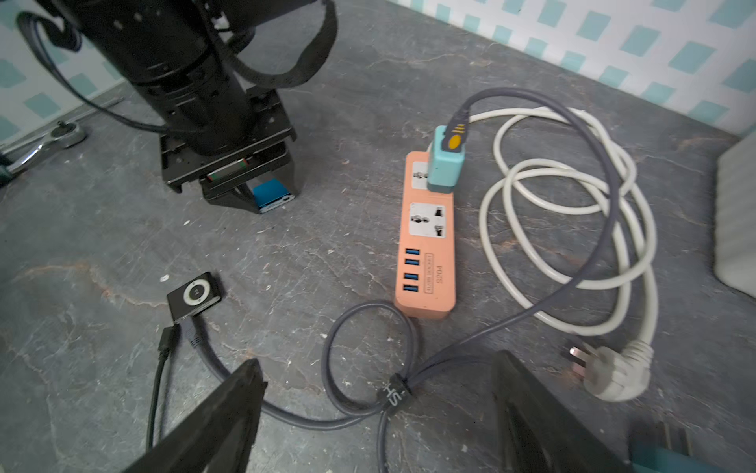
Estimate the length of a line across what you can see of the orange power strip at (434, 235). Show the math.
True size ~ 4.9 cm
Edge pixels: (400, 233), (453, 237)
Apparent size = sqrt((453 - 400)**2 + (237 - 233)**2) = 53 px
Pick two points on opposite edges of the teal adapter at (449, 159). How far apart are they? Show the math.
True size ~ 2.9 cm
Edge pixels: (429, 157), (463, 162)
Apparent size = sqrt((463 - 429)**2 + (162 - 157)**2) = 34 px
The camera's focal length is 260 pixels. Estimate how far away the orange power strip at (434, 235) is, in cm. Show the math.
Depth = focal length * true size / apparent size = 260 * 4.9 / 53 = 24.0 cm
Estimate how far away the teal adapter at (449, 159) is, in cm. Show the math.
Depth = focal length * true size / apparent size = 260 * 2.9 / 34 = 22.2 cm
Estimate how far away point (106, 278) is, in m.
0.267
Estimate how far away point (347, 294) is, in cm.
25.3
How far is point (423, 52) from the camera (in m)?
0.431
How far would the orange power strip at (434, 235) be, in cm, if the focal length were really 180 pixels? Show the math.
Depth = focal length * true size / apparent size = 180 * 4.9 / 53 = 16.6 cm
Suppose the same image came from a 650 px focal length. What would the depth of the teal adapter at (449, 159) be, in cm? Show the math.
Depth = focal length * true size / apparent size = 650 * 2.9 / 34 = 55.4 cm
